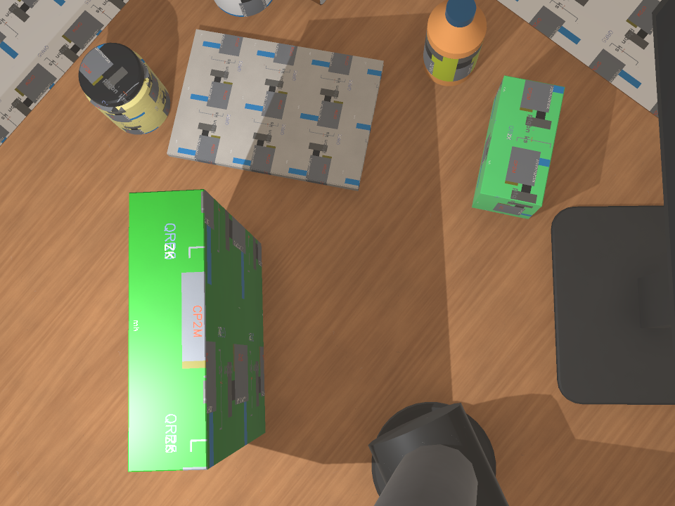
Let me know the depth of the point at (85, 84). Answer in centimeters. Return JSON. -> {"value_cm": 79.3}
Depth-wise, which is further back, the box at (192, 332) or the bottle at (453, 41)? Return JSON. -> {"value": "bottle"}
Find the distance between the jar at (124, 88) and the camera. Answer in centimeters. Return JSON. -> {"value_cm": 79.0}
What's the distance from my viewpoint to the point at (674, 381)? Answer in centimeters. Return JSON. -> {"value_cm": 81.2}
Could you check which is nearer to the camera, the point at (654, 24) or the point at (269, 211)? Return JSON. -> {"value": "point at (654, 24)"}
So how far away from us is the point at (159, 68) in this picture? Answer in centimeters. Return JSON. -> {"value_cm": 90.7}
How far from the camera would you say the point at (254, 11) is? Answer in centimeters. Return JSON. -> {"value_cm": 89.6}
